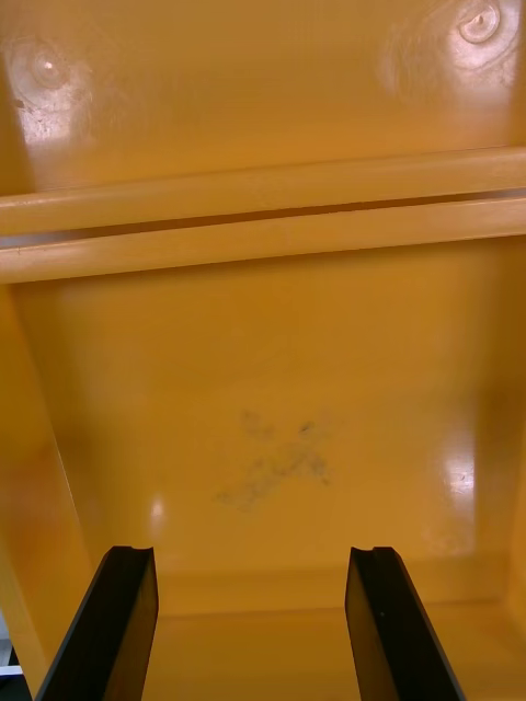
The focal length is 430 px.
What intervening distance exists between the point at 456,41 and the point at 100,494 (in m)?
0.329

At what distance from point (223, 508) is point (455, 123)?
0.265 meters

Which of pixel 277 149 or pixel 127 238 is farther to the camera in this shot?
pixel 277 149

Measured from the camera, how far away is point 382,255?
9.36 inches

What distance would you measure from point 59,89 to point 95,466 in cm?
21.8

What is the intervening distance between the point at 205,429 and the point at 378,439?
4.33 inches

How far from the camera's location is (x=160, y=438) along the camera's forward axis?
276mm

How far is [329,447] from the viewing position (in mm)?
276

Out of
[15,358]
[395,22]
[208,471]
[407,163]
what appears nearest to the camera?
[407,163]

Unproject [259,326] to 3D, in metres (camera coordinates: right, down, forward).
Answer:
(0.003, -0.013, 0.251)

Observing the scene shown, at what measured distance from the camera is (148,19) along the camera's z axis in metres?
0.202

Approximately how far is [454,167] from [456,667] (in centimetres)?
30.8

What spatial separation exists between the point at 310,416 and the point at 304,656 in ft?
0.567

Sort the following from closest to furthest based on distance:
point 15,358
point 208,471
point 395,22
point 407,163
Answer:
point 407,163, point 395,22, point 15,358, point 208,471

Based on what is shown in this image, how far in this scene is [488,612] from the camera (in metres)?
0.309

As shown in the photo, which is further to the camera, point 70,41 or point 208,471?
point 208,471

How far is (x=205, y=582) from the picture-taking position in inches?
12.38

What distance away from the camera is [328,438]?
0.274 metres

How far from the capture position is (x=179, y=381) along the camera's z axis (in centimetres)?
26.3

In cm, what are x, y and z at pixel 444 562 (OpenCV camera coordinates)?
(13.6, 15.2, 30.7)

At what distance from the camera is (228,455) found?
0.915ft

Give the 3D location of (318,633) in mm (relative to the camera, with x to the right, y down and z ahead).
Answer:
(47, 205, 309)

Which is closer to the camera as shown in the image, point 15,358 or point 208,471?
point 15,358
